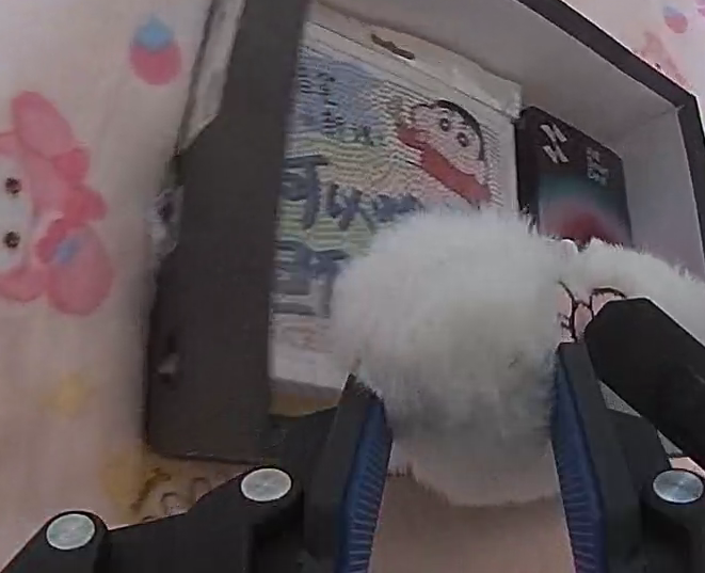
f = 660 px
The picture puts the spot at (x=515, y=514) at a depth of 31.6 cm.
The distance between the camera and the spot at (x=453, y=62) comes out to 34.3 cm.
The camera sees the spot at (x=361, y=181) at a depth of 28.7 cm.
